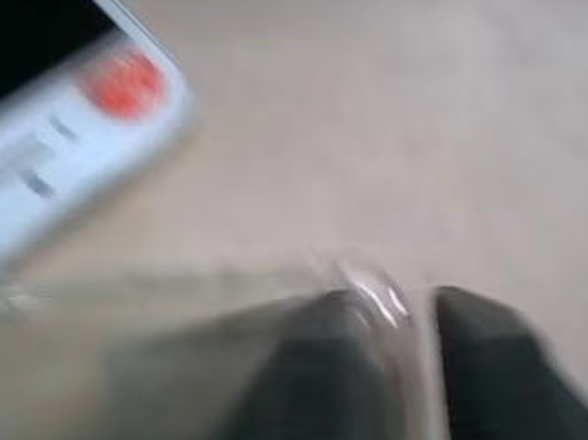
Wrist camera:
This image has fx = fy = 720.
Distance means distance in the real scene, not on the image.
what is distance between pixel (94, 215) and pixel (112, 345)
0.019 metres.
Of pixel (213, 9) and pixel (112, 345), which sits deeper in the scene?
Pixel (213, 9).
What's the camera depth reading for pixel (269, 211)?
0.107 metres.
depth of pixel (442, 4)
0.129 metres.
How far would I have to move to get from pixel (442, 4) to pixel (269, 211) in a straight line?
0.053 metres.
